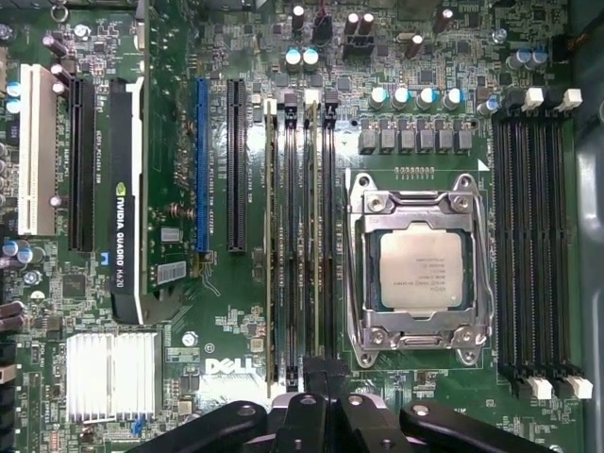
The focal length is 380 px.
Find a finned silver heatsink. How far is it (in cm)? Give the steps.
Pixel: (114, 370)
Endpoints: (66, 378), (160, 376)
Apparent span = sqrt((160 - 66)^2 + (378 - 376)^2) = 94 px
Real span: about 4.5 cm
Depth = focal length * real span / apparent span = 380 * 4.5 / 94 = 18.2 cm
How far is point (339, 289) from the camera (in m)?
0.20
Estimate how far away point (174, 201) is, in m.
0.15
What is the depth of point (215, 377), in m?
0.20
